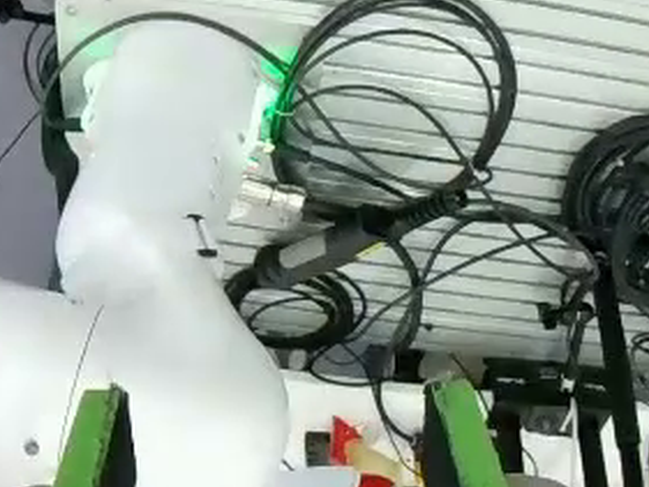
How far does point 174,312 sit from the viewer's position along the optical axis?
1.695ft

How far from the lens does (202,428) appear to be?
19.00 inches

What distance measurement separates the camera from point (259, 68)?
2.315 feet

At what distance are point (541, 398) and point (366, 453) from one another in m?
0.216

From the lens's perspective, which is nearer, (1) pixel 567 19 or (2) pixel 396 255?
(1) pixel 567 19

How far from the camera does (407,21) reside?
680 mm

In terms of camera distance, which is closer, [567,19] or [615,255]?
[567,19]

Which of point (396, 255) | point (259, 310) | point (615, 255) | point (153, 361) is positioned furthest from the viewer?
point (259, 310)

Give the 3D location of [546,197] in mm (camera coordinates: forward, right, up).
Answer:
(815, 222, 43)

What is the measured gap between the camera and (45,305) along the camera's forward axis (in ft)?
1.529

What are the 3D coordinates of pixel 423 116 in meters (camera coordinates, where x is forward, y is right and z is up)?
(0.750, 0.091, 0.114)

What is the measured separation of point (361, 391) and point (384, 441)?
0.081 meters

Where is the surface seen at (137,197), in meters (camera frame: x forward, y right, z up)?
(0.557, -0.127, 0.031)

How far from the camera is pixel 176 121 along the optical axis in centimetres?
62.3

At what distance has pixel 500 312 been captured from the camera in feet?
3.082

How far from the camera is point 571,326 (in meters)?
0.897

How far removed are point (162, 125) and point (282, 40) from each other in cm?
14.9

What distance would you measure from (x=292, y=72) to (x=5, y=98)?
1.191 meters

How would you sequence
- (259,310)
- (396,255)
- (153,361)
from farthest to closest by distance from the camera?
(259,310)
(396,255)
(153,361)

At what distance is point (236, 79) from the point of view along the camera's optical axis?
2.238 ft

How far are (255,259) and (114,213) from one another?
339 millimetres

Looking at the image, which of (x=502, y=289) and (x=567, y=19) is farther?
(x=502, y=289)

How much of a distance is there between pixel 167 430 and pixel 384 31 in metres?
0.384
